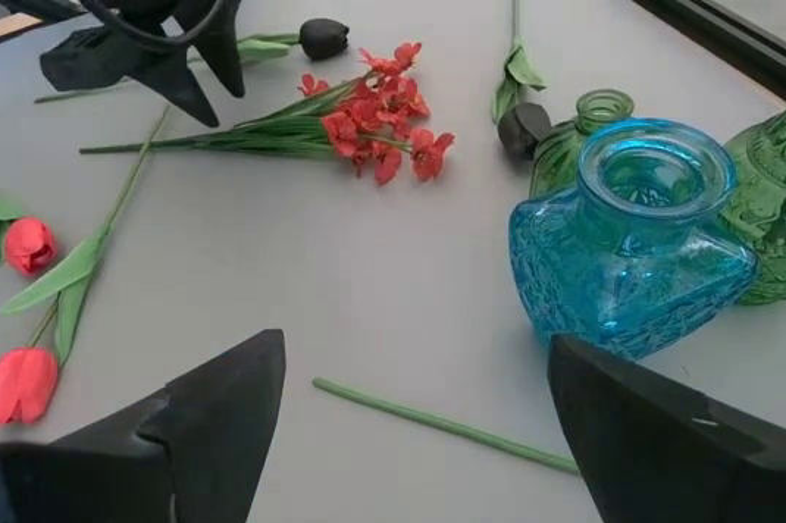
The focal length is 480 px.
To put the blue vase at column 631, row 269 dead centre, is aiming the camera a bit more to the left the correct fix?
no
If a hook dragged the blue vase at column 631, row 269 horizontally until it lined up with the picture's centre, would it move right or left?
left
